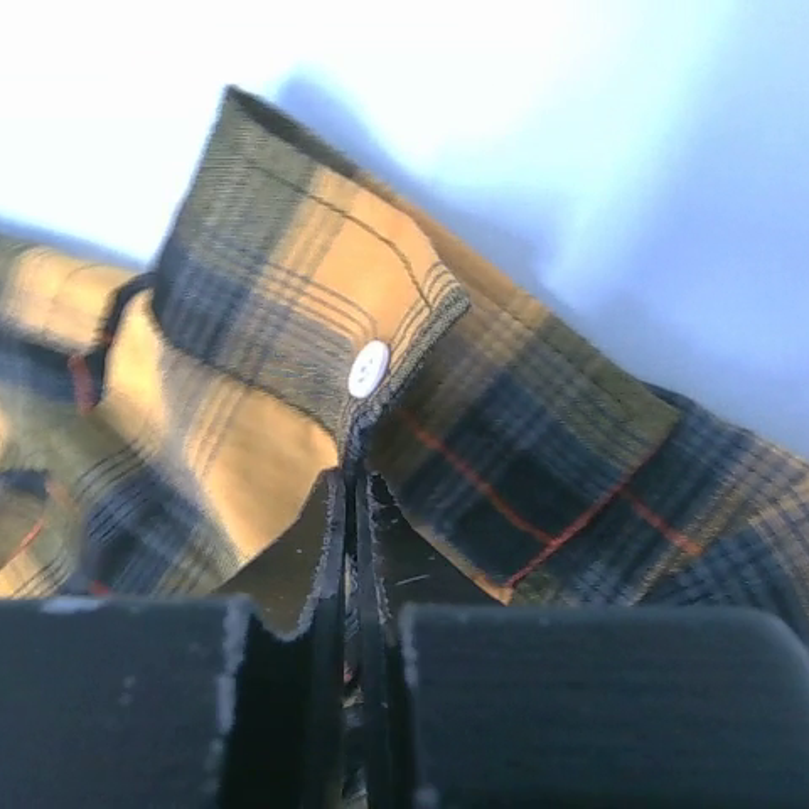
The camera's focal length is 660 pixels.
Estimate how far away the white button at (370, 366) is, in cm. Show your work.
Physical span ≈ 1.3 cm
Endpoints: (355, 396), (383, 342)
Apparent span = sqrt((383 - 355)^2 + (396 - 342)^2) = 61 px
Distance from the camera = focal length * physical span / apparent span = 660 * 1.3 / 61 = 14.1 cm
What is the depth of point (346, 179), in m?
0.143
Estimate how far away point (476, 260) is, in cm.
14.2
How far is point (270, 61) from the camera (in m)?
0.160
